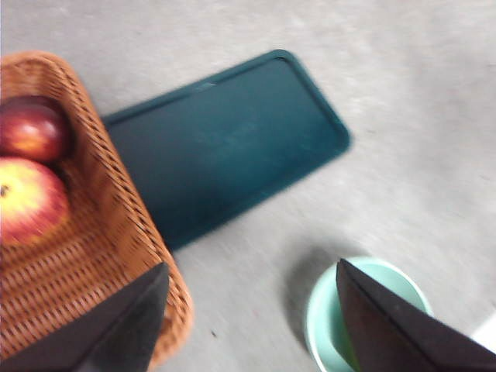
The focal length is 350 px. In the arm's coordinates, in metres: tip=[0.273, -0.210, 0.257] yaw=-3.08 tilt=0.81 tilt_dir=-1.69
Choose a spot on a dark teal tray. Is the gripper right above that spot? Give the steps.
Dark teal tray: at (225, 146)
Where the gripper would land: (211, 320)
Gap right in the picture: about 0.006 m
Gap up in the picture: about 0.183 m
Picture right, in the arm's axes = (cos(yaw), sin(yaw)) = (cos(-3.08), sin(-3.08)) = (-0.998, -0.062)
Picture up, in the arm's axes = (-sin(yaw), cos(yaw)) = (0.062, -0.998)
Move = gap right * picture right + gap up * picture up = 0.006 * (-0.998, -0.062) + 0.183 * (0.062, -0.998) = (0.005, -0.183) m
Target = tip + move = (0.273, -0.210) + (0.005, -0.183) = (0.278, -0.393) m
Length of the move = sqrt(0.005^2 + (-0.183)^2) = 0.183 m
Lined up (within 0.02 m)? 0.183 >= 0.02, so no
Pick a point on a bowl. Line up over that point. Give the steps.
Bowl: at (325, 311)
Where the gripper would land: (211, 320)
Gap right in the picture: about 0.115 m
Gap up in the picture: about 0.010 m
Picture right, in the arm's axes = (cos(yaw), sin(yaw)) = (cos(-3.08), sin(-3.08)) = (-0.998, -0.062)
Picture up, in the arm's axes = (-sin(yaw), cos(yaw)) = (0.062, -0.998)
Move = gap right * picture right + gap up * picture up = 0.115 * (-0.998, -0.062) + 0.010 * (0.062, -0.998) = (-0.114, -0.017) m
Target = tip + move = (0.273, -0.210) + (-0.114, -0.017) = (0.159, -0.227) m
Length of the move = sqrt((-0.114)^2 + (-0.017)^2) = 0.115 m
Lined up to begin with (within 0.02 m)? 0.115 >= 0.02, so no
